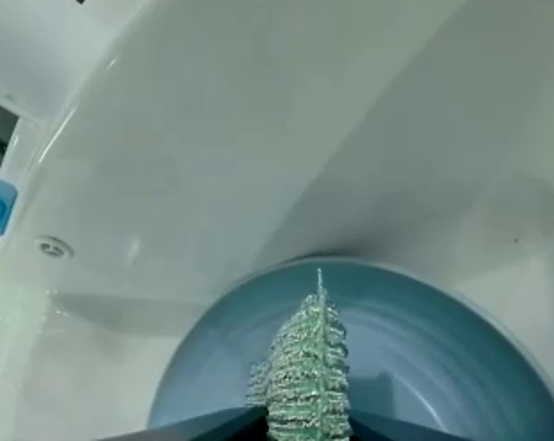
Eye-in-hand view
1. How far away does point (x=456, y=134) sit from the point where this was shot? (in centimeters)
7.6 cm
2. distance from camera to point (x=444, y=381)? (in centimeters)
8.7 cm
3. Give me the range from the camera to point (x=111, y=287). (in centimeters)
18.5 cm
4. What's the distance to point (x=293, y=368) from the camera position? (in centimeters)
8.0 cm
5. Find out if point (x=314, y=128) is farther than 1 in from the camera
yes
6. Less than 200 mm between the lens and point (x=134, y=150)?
yes
